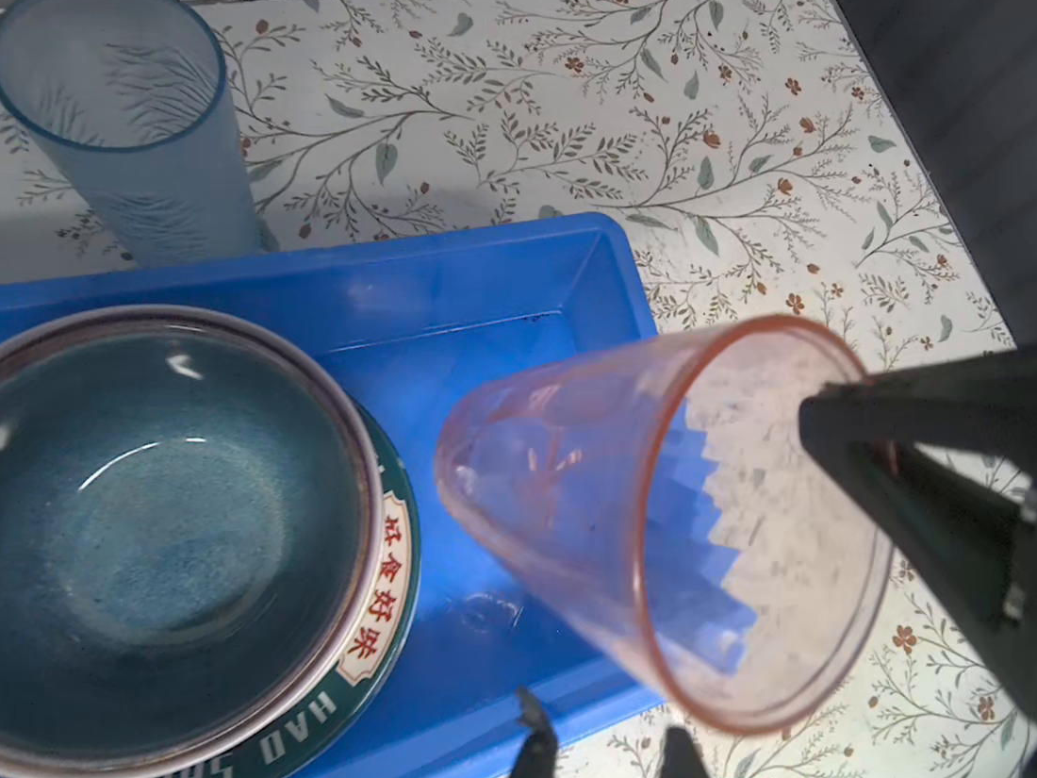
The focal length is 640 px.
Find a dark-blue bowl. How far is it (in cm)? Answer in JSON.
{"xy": [108, 573], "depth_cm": 25.5}
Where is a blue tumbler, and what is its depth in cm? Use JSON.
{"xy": [103, 58], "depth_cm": 29.2}
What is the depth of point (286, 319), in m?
0.337
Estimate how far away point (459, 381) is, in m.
0.408
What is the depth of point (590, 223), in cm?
36.4
